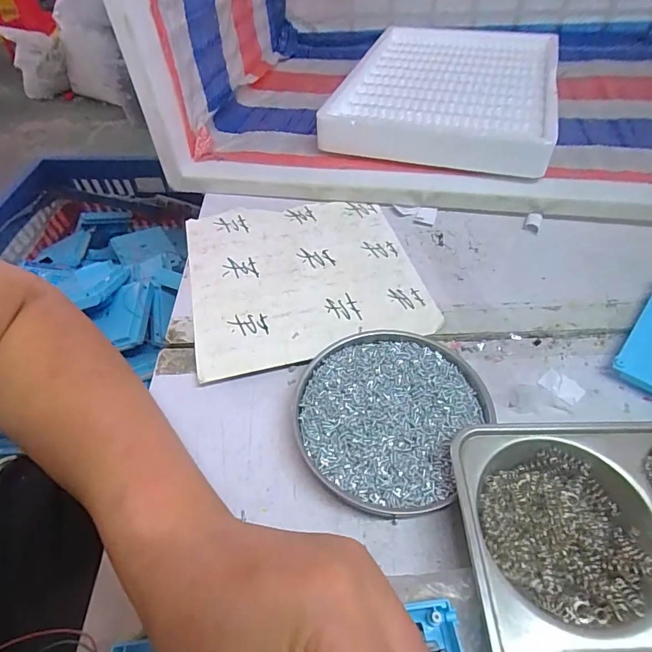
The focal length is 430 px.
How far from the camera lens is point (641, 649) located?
0.205 metres

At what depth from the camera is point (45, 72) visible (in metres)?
2.187

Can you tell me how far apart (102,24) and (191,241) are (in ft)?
6.292

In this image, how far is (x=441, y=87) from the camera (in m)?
0.554

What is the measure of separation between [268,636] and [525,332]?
30.8 cm

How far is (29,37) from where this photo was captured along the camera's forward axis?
2078 millimetres

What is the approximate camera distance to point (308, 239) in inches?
17.81

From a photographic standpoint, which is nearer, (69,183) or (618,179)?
(618,179)

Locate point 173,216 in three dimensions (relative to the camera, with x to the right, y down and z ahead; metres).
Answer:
(-0.409, -0.293, 1.162)

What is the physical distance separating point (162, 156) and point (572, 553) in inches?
20.33

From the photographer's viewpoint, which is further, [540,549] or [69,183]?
[69,183]

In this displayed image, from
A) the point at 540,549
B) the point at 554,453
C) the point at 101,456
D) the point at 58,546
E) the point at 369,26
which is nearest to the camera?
the point at 101,456

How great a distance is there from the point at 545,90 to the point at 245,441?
0.529 meters

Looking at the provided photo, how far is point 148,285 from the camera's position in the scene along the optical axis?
760mm

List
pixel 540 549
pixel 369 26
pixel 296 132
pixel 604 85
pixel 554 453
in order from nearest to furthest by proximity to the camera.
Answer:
pixel 540 549 → pixel 554 453 → pixel 296 132 → pixel 604 85 → pixel 369 26

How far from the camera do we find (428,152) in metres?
0.465

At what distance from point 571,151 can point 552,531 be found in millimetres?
426

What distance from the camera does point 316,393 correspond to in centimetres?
31.8

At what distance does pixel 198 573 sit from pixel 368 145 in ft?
1.482

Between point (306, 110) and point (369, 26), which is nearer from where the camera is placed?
point (306, 110)

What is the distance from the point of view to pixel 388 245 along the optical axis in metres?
0.440

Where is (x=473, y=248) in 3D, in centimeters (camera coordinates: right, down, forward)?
(14.8, -7.8, 43.5)

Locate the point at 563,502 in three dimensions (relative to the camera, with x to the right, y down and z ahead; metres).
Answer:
(0.142, 0.106, 0.260)
